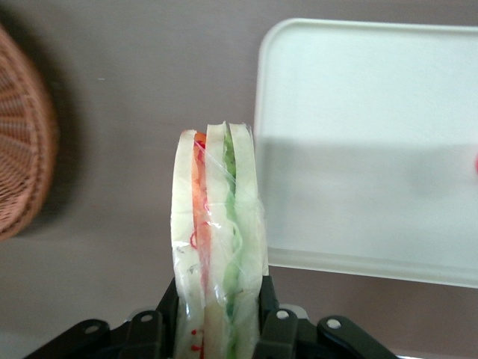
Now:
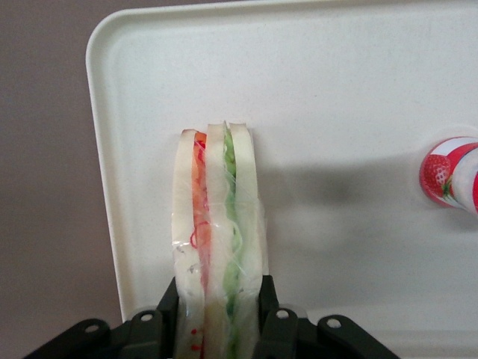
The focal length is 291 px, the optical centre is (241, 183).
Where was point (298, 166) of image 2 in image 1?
[393, 143]
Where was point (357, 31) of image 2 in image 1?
[461, 52]
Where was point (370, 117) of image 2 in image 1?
[453, 115]
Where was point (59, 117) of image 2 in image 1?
[226, 86]
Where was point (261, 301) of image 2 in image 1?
on the gripper
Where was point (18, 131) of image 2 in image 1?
[193, 93]
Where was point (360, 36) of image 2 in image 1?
[462, 55]
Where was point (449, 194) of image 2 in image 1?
out of view
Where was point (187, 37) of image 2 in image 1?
[335, 40]
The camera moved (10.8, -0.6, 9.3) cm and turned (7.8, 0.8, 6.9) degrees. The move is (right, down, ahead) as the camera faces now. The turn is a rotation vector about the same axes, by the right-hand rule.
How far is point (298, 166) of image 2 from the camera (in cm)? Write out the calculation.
Same point in image 1: (393, 143)
Lens distortion: small
With the camera's turn undone = (393, 143) rotated by (-7.8, -0.8, -6.9) degrees = (382, 166)
Shift in x = 382 - 298 = 84 px
Pixels from centre = 382 - 241 = 141 px
Depth = (focal length × move right - pixels from centre × move ahead) / shift = (291 × 10.8 - 141 × 9.3) / 84 = (3142.8 - 1311.3) / 84 = 1831.5 / 84 = 21.8 cm
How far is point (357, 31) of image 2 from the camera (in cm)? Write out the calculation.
Same point in image 1: (461, 52)
Lens distortion: small
With the camera's turn undone = (461, 52) rotated by (-7.8, -0.8, -6.9) degrees = (429, 75)
Shift in x = 429 - 357 = 72 px
Pixels from centre = 429 - 241 = 188 px
Depth = (focal length × move right - pixels from centre × move ahead) / shift = (291 × 10.8 - 188 × 9.3) / 72 = (3142.8 - 1748.4) / 72 = 1394.4 / 72 = 19.4 cm
